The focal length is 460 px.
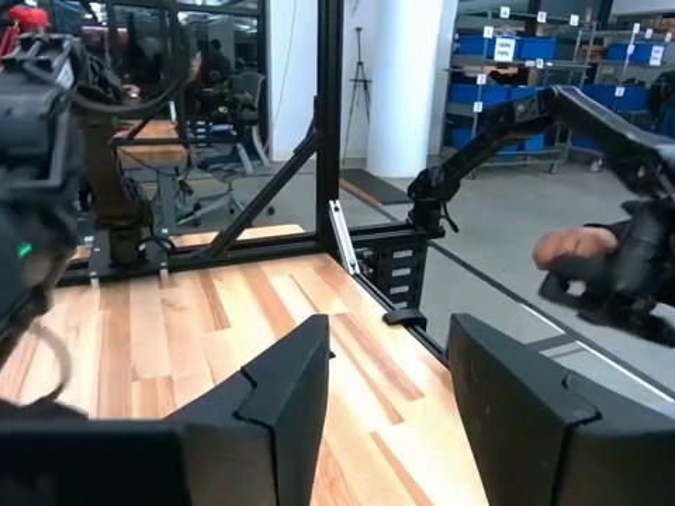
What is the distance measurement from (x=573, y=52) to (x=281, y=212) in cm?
361.9

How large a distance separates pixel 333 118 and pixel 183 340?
439 mm

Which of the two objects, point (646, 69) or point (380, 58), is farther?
point (646, 69)

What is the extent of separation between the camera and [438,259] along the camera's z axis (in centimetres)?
286.1

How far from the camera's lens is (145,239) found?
77.5cm

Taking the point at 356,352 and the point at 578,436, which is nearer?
the point at 578,436

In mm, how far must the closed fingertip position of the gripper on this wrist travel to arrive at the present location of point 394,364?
481

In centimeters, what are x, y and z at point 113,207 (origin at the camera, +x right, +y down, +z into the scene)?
(-33.7, -6.9, 69.2)

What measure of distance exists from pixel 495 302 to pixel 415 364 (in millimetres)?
1964

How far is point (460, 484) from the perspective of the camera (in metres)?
0.407

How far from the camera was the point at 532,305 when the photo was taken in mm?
2339

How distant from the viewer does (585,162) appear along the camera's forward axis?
528.2 centimetres

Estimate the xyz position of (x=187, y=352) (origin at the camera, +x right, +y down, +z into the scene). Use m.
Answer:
(-0.190, 0.126, 0.583)

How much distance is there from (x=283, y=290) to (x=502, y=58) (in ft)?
14.590

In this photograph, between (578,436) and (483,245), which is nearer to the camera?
(578,436)

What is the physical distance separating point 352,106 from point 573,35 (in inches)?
92.48

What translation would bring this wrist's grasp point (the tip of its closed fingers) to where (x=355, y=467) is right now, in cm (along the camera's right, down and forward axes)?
(0.3, 18.0, 31.3)

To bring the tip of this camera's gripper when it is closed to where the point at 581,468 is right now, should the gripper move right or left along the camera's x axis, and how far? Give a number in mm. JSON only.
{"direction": "right", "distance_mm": 18}

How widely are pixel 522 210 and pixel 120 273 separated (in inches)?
143.60

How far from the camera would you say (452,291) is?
2.490 metres

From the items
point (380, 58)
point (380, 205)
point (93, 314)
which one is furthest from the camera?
point (380, 58)

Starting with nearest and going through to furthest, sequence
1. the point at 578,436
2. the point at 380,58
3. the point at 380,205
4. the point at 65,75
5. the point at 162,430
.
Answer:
the point at 162,430
the point at 578,436
the point at 65,75
the point at 380,205
the point at 380,58

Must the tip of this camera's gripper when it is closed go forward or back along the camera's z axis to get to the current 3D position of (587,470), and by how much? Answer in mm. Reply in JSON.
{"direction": "back", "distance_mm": 54}

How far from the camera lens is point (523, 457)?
0.070 m

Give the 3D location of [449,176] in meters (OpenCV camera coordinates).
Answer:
(0.217, -0.148, 0.877)

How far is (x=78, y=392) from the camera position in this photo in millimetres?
509

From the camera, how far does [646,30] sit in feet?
14.202
